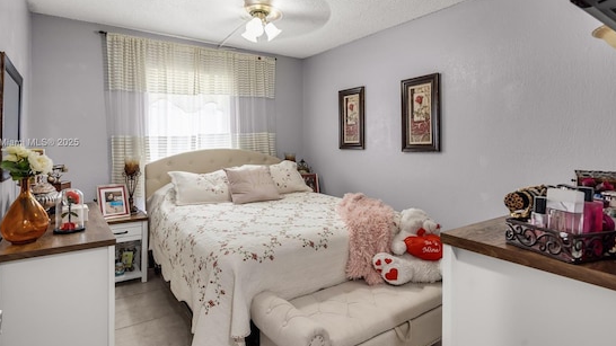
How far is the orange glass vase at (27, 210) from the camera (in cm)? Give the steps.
Endpoints: (24, 177), (24, 244)
Real size: about 29.3 cm
Apparent size = 244 - 177 = 67 px
Focal length: about 350 px
Distance from the camera = focal length * real size / apparent size = 350 * 29.3 / 67 = 153.1 cm
